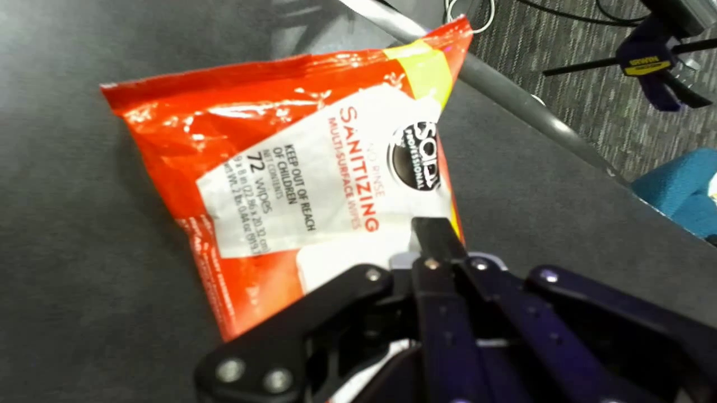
### Which is closer to the camera if you compare the spot at 271,388 and the spot at 551,284?
the spot at 271,388

### Along the viewing direction, how far away is the spot at 675,61?
20.1 inches

### Say the depth of the spot at 440,341.
3.4 inches

### hey which is further back, the spot at 460,321 or the spot at 73,54
the spot at 73,54

### How far off is the spot at 452,36 from whoever took this picture?
7.6 inches

### Give me the direct distance from the spot at 440,341 to the spot at 460,321.
0.4 inches

